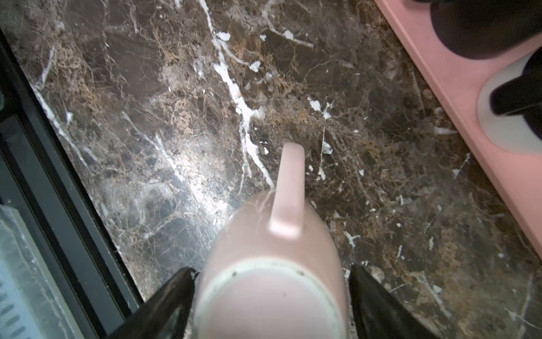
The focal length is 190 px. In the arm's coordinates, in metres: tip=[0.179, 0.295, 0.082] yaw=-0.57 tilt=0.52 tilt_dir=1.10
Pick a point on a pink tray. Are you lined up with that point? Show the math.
Pink tray: at (456, 76)
Spot straight below the gripper: (268, 276)
Gap right in the image ≈ 0.153 m
Gap up in the image ≈ 0.124 m
Image right, in the arm's axes = (cos(yaw), sin(yaw)) = (cos(-0.57), sin(-0.57)) = (0.842, -0.540)
Image up, in the arm's axes = (-sin(yaw), cos(yaw)) = (0.540, 0.842)
Move = gap right × image right + gap up × image up = 0.153 × (0.842, -0.540) + 0.124 × (0.540, 0.842) = (0.196, 0.022) m
Goal = tip + move = (0.179, 0.295) + (0.196, 0.022) = (0.375, 0.317) m
Distance to move = √(0.196² + 0.022²) = 0.197 m
Lined up (within 0.02 m)? 0.197 ≥ 0.02, so no
